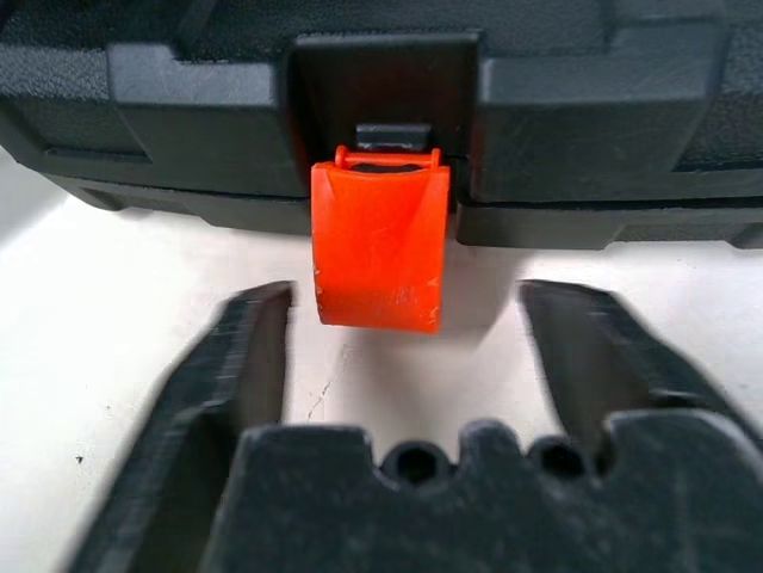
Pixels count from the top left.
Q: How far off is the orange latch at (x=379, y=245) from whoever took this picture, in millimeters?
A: 89 millimeters.
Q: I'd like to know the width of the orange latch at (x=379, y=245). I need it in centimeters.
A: I'd estimate 2.5 centimeters.
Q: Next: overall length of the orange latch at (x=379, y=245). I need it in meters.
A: Maybe 0.038 meters.
